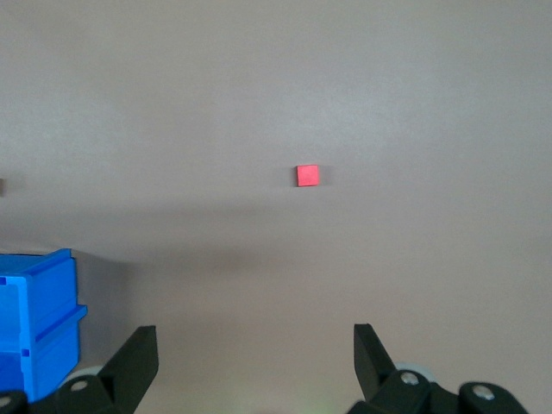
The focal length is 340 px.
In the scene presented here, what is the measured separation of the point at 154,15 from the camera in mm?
572

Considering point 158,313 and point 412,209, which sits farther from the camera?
point 158,313

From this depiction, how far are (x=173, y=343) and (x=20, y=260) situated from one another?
321 millimetres

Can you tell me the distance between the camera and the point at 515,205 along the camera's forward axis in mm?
604

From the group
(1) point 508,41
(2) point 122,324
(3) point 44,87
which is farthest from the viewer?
(2) point 122,324

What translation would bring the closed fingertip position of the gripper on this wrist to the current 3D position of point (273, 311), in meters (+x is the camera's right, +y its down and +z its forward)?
(0.002, 0.144, 0.492)

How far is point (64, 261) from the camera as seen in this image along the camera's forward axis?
0.613 meters

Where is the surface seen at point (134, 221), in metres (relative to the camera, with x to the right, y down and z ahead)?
(-0.275, 0.025, 0.636)

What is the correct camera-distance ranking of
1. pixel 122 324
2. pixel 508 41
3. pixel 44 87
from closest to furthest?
pixel 508 41 → pixel 44 87 → pixel 122 324

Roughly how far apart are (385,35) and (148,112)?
436 mm

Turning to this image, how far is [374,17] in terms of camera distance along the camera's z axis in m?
0.560

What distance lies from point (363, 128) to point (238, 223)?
28.5 cm

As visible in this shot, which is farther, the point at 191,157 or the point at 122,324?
the point at 122,324

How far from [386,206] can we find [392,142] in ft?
0.379

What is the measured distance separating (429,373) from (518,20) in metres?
0.657

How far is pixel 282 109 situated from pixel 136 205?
326mm

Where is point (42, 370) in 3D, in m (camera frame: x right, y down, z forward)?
(-0.395, 0.272, 0.555)

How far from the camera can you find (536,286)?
0.628 meters

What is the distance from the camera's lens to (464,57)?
1.853 feet

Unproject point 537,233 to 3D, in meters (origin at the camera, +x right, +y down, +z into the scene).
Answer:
(0.479, 0.046, 0.610)

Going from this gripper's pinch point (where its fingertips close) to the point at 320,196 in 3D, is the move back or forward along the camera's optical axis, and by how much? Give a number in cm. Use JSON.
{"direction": "forward", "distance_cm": 45.1}

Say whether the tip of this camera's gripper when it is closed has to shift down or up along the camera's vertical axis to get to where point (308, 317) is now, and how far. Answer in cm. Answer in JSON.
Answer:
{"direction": "down", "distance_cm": 15.6}

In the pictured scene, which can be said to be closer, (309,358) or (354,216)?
(354,216)

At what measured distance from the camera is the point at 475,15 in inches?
21.81

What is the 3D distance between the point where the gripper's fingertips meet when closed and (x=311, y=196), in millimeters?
464

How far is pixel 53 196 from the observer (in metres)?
0.635

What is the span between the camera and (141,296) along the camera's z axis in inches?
26.03
